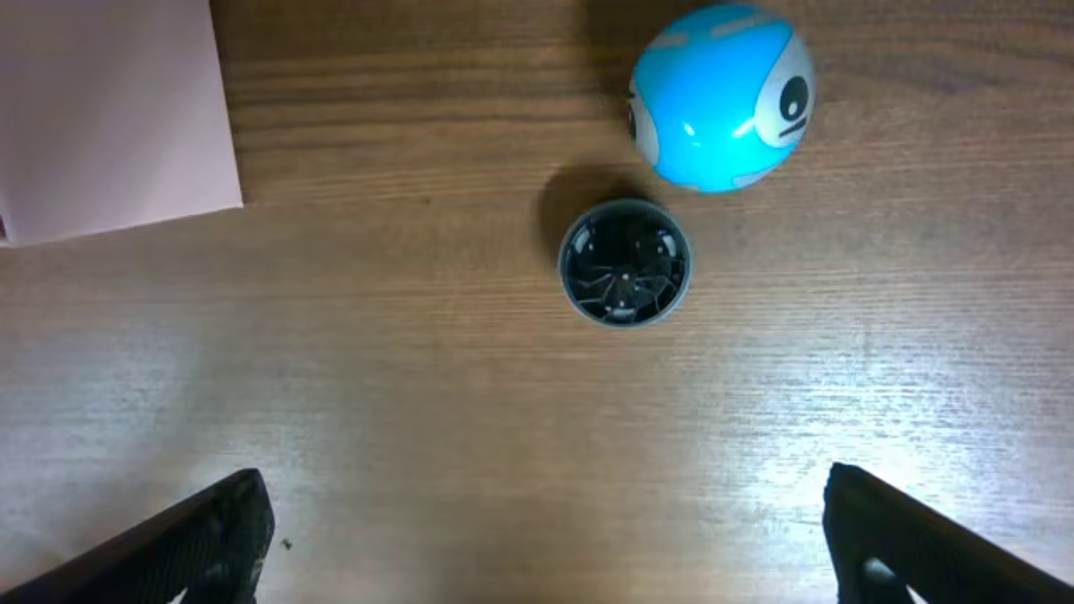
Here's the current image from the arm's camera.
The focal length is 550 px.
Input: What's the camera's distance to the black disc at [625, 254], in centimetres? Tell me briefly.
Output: 21.1cm, roughly.
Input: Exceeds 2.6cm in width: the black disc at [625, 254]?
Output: Yes
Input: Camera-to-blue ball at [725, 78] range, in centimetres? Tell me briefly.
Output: About 16.2cm from the camera.
